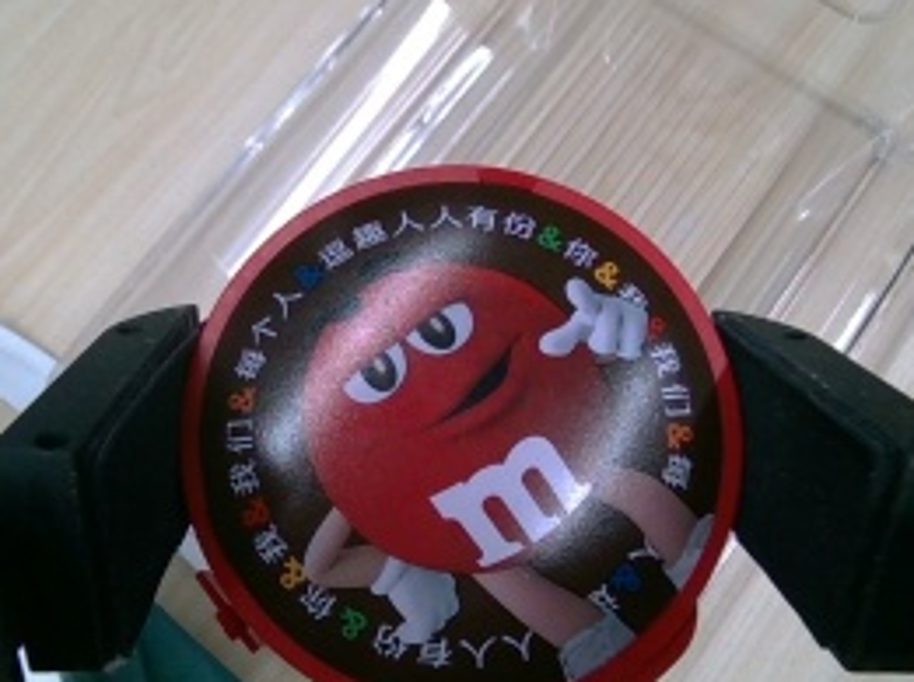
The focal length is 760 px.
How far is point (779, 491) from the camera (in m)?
0.085
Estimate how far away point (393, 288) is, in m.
0.082
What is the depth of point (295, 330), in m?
0.083
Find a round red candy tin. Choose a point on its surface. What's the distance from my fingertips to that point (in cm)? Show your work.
Where the fingertips would meet: at (470, 374), depth ≈ 11.2 cm
Round red candy tin: at (460, 463), depth ≈ 7.8 cm
Forward = object depth - fingertip depth = 7.8 - 11.2 = -3.4 cm
Right of the fingertips ≈ -0.4 cm
Down from the fingertips ≈ 0.9 cm
Distance = √(forward² + right² + down²) = √((-3.4)² + (-0.4)² + 0.9²) = 3.5 cm
